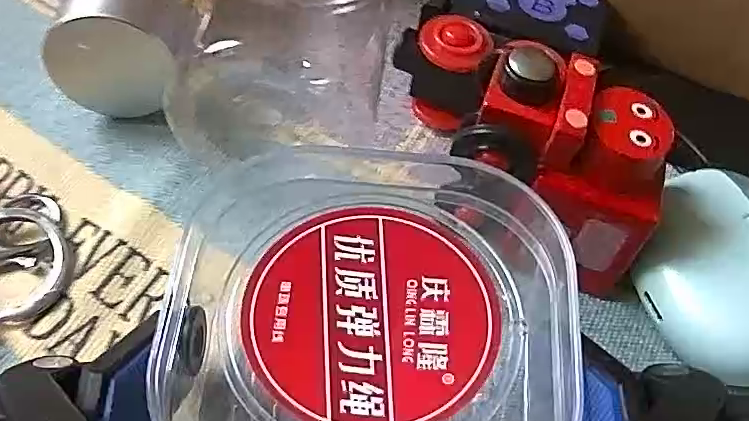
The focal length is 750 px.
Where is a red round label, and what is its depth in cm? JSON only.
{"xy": [370, 320], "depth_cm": 11.5}
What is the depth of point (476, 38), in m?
0.193
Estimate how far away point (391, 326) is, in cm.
11.5
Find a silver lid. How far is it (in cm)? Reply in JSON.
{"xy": [115, 45], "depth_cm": 18.5}
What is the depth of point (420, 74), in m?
0.199
